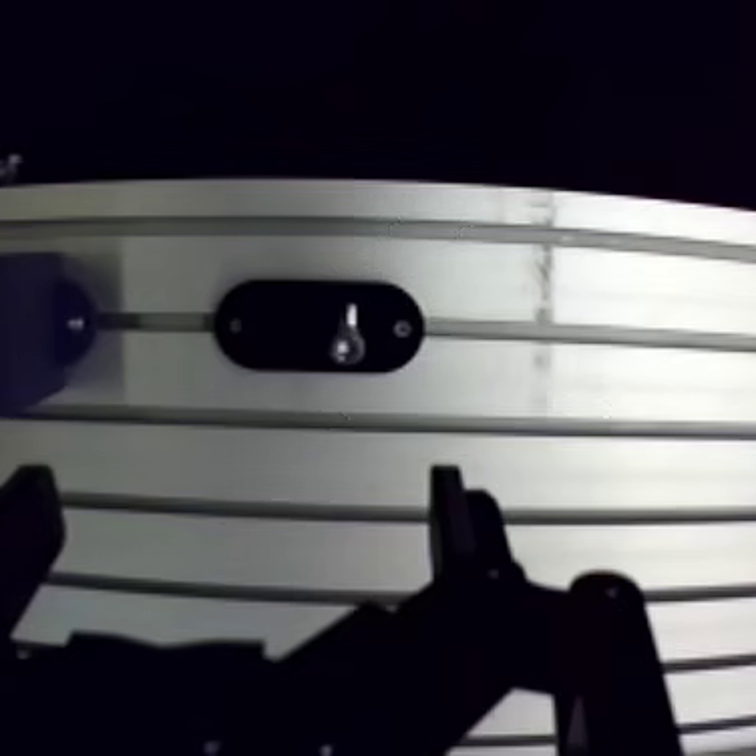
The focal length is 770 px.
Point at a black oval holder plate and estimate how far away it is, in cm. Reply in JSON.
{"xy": [280, 316], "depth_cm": 38.0}
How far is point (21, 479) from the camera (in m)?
0.155
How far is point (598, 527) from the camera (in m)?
0.413
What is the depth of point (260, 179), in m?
0.380
